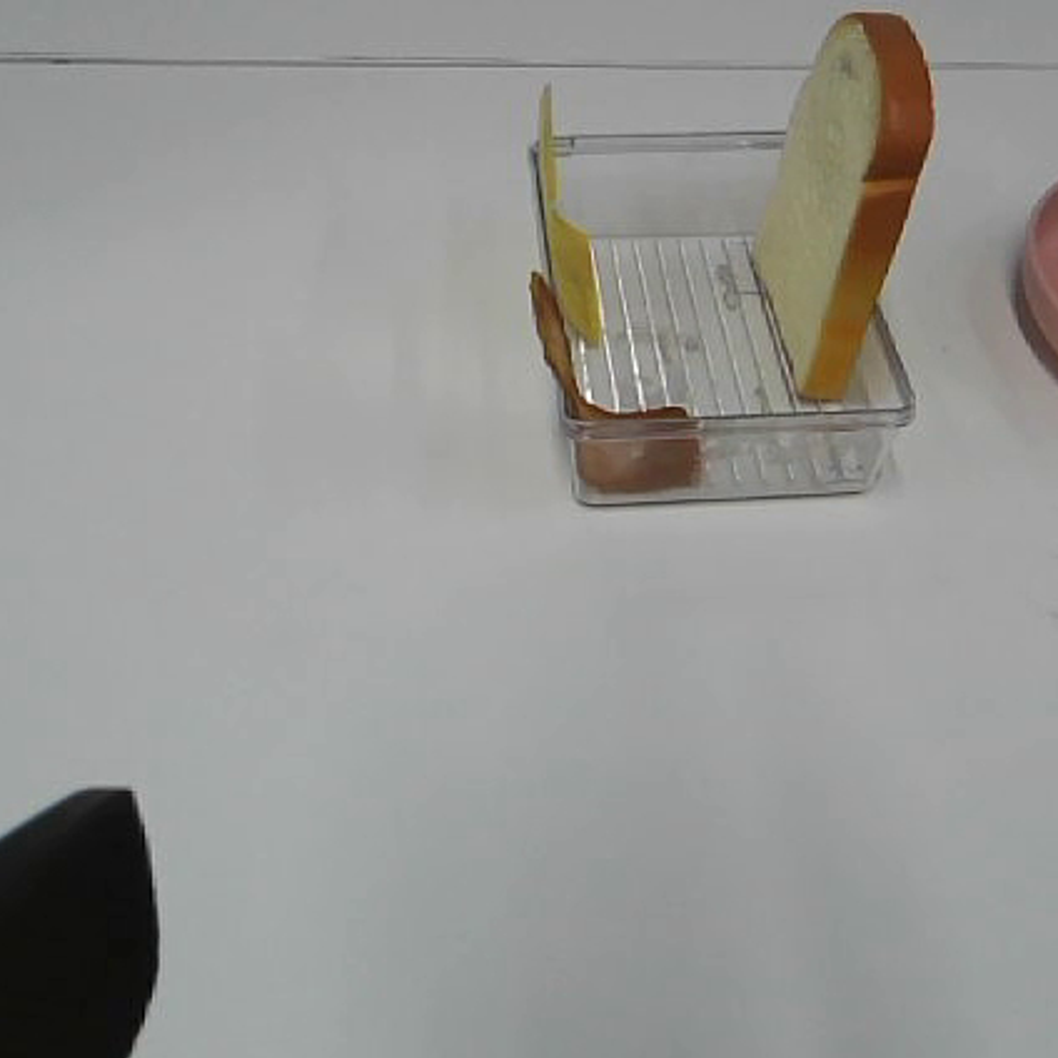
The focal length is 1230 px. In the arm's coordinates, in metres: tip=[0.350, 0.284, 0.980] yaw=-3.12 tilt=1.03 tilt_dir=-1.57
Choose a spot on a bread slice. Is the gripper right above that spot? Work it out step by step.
Bread slice: at (862, 113)
Going straight down, the gripper lands: below the picture
Gap right in the picture ≈ 0.098 m
Gap up in the picture ≈ 0.359 m
Picture right, in the arm's axes = (cos(yaw), sin(yaw)) = (cos(-3.12), sin(-3.12)) = (-1.000, -0.022)
Picture up, in the arm's axes = (-sin(yaw), cos(yaw)) = (0.022, -1.000)
Move = gap right · picture right + gap up · picture up = 0.098 · (-1.000, -0.022) + 0.359 · (0.022, -1.000) = (-0.090, -0.361) m
New position = tip + move = (0.350, 0.284) + (-0.090, -0.361) = (0.260, -0.077) m
Distance to move = √((-0.090)² + (-0.361)²) = 0.372 m
Lined up (within 0.02 m)? 0.372 ≥ 0.02, so no
